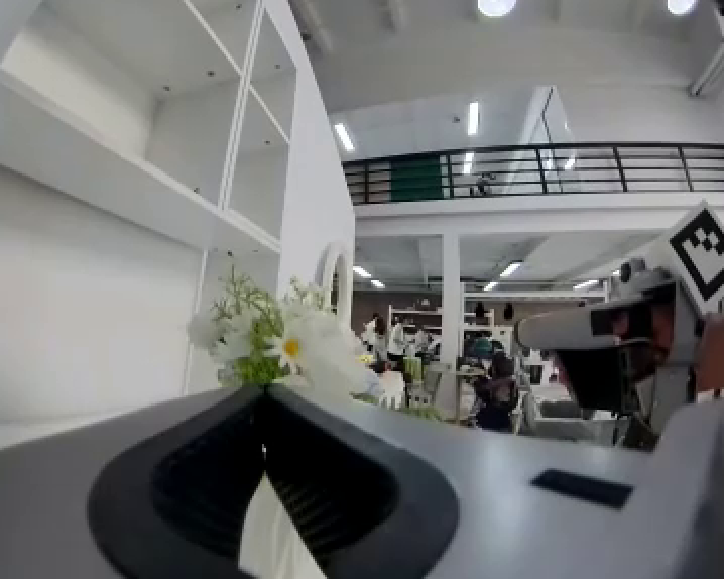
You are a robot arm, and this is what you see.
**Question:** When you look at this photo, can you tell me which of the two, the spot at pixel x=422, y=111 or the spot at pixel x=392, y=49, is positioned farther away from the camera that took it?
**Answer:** the spot at pixel x=422, y=111

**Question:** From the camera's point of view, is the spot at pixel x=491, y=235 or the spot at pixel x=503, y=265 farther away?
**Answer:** the spot at pixel x=503, y=265

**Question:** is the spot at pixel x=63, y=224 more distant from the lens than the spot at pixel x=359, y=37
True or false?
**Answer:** false

